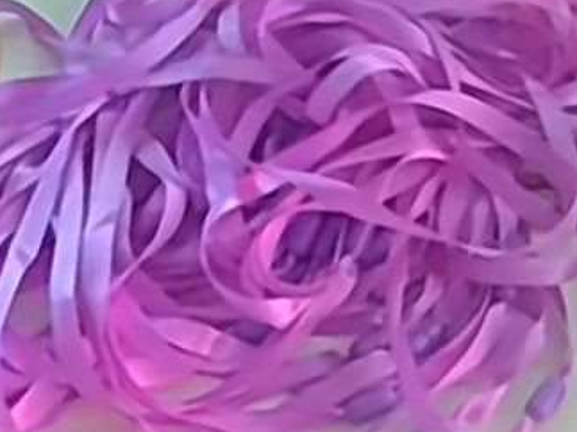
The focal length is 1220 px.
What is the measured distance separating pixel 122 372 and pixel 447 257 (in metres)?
0.114

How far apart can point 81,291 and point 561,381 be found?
158 millimetres

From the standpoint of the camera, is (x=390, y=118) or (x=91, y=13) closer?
(x=390, y=118)

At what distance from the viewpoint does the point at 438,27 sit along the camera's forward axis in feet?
1.463

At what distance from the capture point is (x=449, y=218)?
0.425 m

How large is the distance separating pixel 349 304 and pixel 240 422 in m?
0.053

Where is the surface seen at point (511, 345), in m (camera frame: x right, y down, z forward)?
(0.074, 0.043, 0.399)

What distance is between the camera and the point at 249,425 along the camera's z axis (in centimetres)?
39.8

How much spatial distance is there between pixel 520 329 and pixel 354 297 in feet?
0.187

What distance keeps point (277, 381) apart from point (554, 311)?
9.4 centimetres

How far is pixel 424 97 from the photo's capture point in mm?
423

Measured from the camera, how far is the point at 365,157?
0.427 metres

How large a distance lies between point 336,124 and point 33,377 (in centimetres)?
13.0

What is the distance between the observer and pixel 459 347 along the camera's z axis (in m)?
0.393

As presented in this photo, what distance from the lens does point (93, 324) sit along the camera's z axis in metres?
0.402

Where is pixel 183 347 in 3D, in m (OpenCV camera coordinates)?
(-0.033, 0.042, 0.401)

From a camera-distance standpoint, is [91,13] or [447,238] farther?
[91,13]

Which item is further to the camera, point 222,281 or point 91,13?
point 91,13

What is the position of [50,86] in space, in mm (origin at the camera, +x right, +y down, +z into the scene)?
(-92, -51, 485)

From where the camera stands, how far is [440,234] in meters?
0.416

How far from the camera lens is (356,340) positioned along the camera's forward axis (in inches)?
15.98
